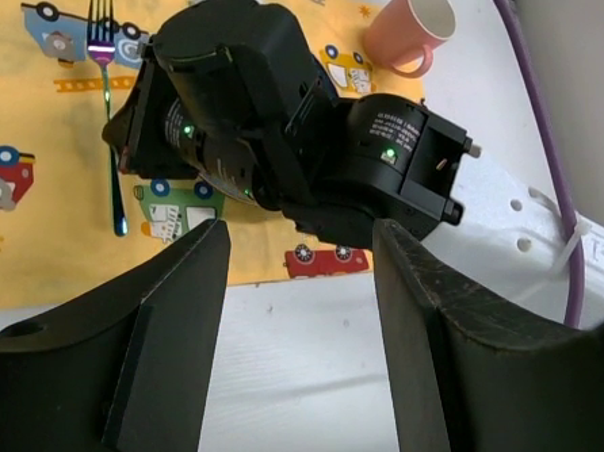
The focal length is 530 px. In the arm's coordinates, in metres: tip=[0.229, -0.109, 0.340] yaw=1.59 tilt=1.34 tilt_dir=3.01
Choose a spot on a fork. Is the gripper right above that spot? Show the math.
Fork: pixel (102, 23)
Spot straight below the gripper: (81, 335)
Gap right in the image ≈ -0.027 m (measured in the arm's xy plane; from this camera angle, the point appears right of the landing spot)
Gap up in the image ≈ 0.284 m
Image right, in the arm's axes = (cos(yaw), sin(yaw)) = (cos(1.59), sin(1.59)) = (-0.019, 1.000)
Image up, in the arm's axes = (-sin(yaw), cos(yaw)) = (-1.000, -0.019)
Move = gap right · image right + gap up · image up = -0.027 · (-0.019, 1.000) + 0.284 · (-1.000, -0.019) = (-0.283, -0.032) m
New position = tip + move = (0.229, -0.109) + (-0.283, -0.032) = (-0.054, -0.141) m
Distance to move = √((-0.283)² + (-0.032)²) = 0.285 m
Lined up (within 0.02 m)? 0.285 ≥ 0.02, so no
